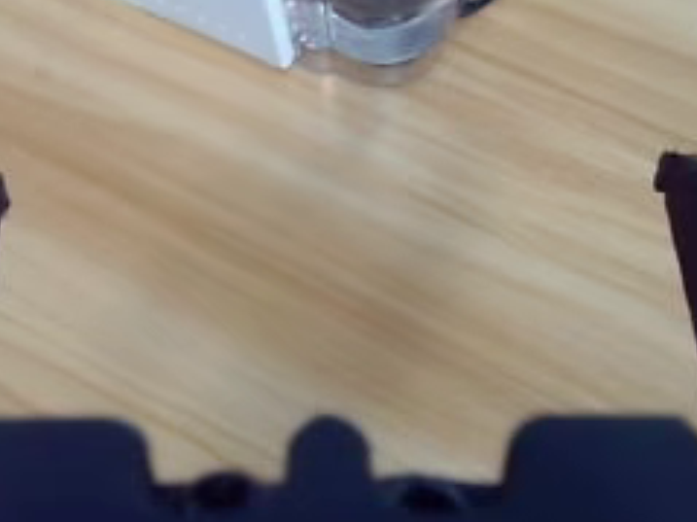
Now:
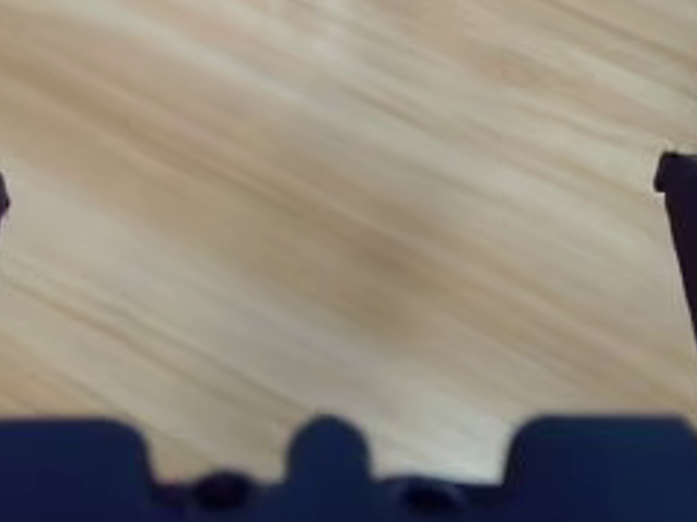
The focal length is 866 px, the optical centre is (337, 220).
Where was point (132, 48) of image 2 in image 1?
[198, 153]
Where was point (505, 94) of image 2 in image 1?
[560, 198]
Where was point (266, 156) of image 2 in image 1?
[328, 258]
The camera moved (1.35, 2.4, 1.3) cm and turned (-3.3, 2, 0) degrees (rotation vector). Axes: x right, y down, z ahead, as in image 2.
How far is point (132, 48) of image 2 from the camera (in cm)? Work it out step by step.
Same point in image 1: (198, 153)
Lens distortion: small
Corrected for the turn = (198, 153) rotated by (3.3, -2, 0) degrees = (166, 102)
Disparity in y = 102 - 48 = 54 px
Pixels from centre = 102 - 220 = -118 px
Depth = (focal length · move down - pixels from centre · move ahead) / disparity = (866 · 2.4 - (-118) · 1.3) / 54 = (2078.4 - (-153.4)) / 54 = 2231.8 / 54 = 41.3 cm
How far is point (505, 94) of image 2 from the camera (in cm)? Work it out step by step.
Same point in image 1: (560, 198)
Lens distortion: small
Corrected for the turn = (560, 198) rotated by (3.3, -2, 0) degrees = (529, 148)
Disparity in y = 148 - 94 = 54 px
Pixels from centre = 148 - 220 = -72 px
Depth = (focal length · move down - pixels from centre · move ahead) / disparity = (866 · 2.4 - (-72) · 1.3) / 54 = (2078.4 - (-93.6)) / 54 = 2172 / 54 = 40.2 cm
